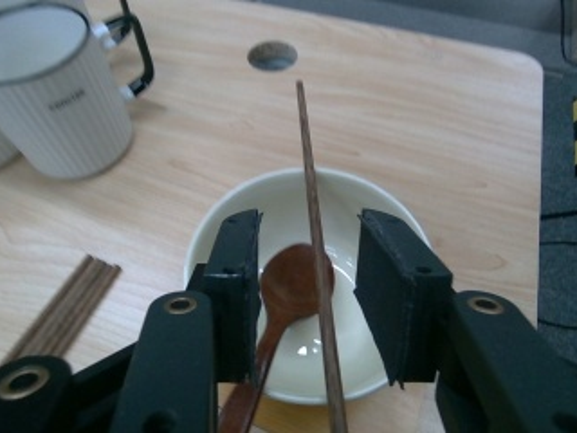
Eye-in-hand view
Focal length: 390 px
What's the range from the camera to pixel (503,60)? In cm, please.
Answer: ~38.1 centimeters
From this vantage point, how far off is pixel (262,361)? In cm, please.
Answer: ~16.1 centimeters
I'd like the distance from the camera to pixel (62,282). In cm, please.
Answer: ~25.6 centimeters
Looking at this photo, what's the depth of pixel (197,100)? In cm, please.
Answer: ~35.3 centimeters
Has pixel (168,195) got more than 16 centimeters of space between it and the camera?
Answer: yep
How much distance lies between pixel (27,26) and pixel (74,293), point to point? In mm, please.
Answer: ~191 millimeters
